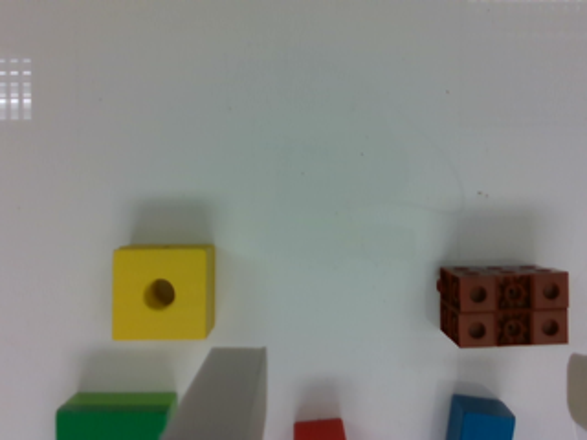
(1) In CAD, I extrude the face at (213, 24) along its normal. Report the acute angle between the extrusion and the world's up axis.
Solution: About 0°.
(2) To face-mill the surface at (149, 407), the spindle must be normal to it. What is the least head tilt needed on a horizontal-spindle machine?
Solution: About 1°.
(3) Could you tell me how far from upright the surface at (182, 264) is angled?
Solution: About 89°.
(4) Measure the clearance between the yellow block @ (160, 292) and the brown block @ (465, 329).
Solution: About 127 mm.
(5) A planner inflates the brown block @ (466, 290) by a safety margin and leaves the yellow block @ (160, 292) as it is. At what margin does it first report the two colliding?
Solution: About 127 mm.
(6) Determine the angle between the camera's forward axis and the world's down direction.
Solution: About 2°.
